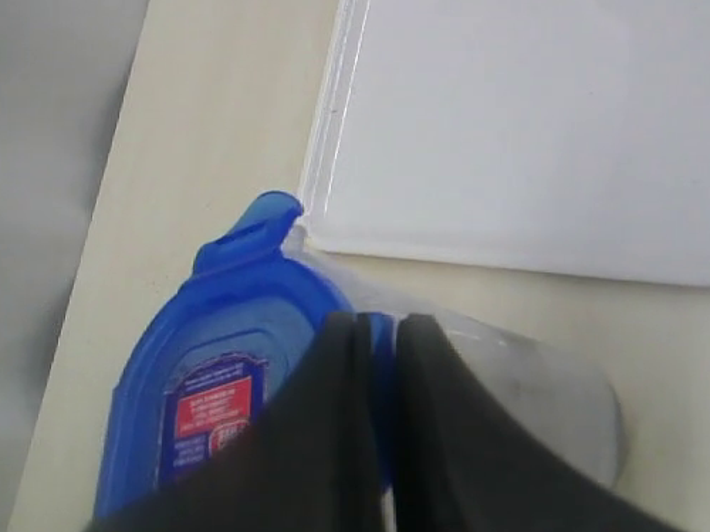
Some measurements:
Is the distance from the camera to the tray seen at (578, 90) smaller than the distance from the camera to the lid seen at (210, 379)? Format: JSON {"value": false}
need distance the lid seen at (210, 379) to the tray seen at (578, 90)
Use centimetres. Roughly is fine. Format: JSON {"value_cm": 22}
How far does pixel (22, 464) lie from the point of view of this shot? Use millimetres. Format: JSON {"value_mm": 589}
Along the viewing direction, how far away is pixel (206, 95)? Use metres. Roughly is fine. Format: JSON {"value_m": 0.53}
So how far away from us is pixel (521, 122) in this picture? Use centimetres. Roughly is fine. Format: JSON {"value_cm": 33}
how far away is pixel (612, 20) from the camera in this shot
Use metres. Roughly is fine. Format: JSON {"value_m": 0.31}
